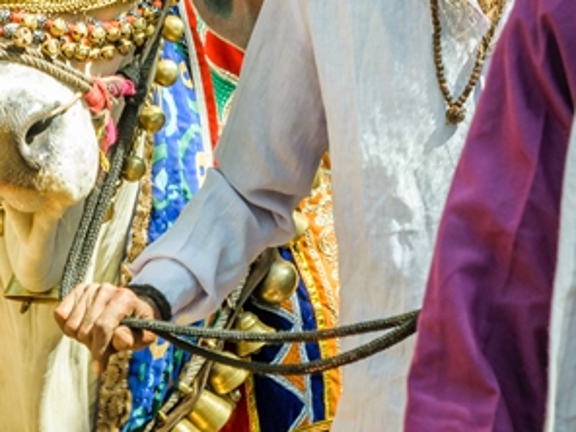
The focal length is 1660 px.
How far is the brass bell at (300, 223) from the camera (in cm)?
369.5
